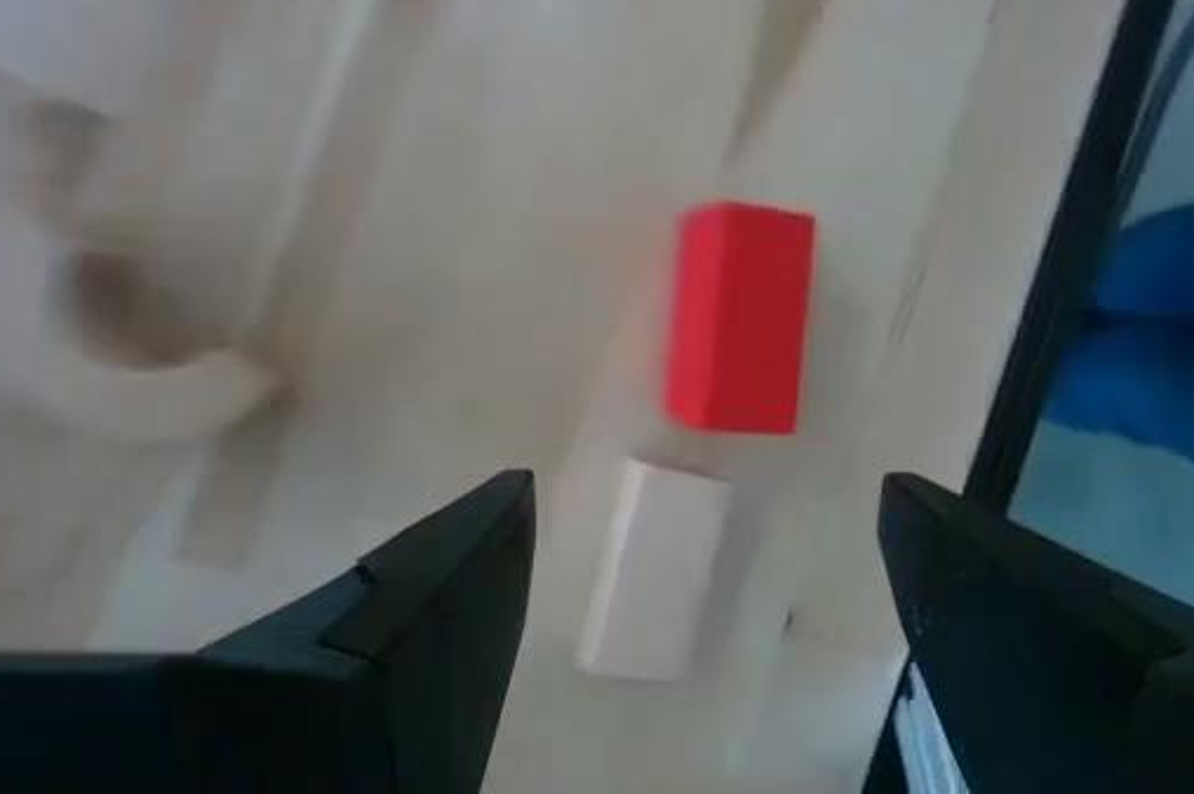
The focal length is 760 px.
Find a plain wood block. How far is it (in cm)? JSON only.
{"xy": [675, 503], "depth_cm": 22.0}
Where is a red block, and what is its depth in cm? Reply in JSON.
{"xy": [743, 243], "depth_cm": 19.8}
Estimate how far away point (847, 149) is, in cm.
23.9
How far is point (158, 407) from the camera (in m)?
0.18
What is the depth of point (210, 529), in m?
0.19
